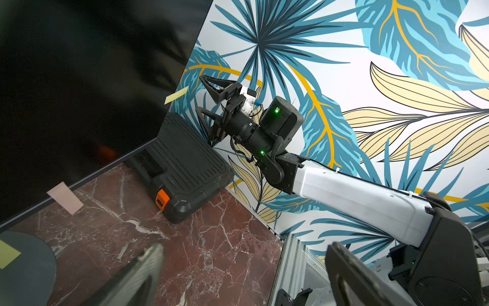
Getting the TCP in line with the yellow sticky note at pixel x=170, y=98 takes 151 millimetres left and 22 millimetres up.
The distance from the camera to the yellow sticky note at pixel x=170, y=98 is 353 millimetres.
The lateral offset of the pink sticky note at pixel x=60, y=192 from the gripper fingertips is 264 millimetres left.
From where the picture was taken, the pink sticky note at pixel x=60, y=192 is about 245 millimetres away.
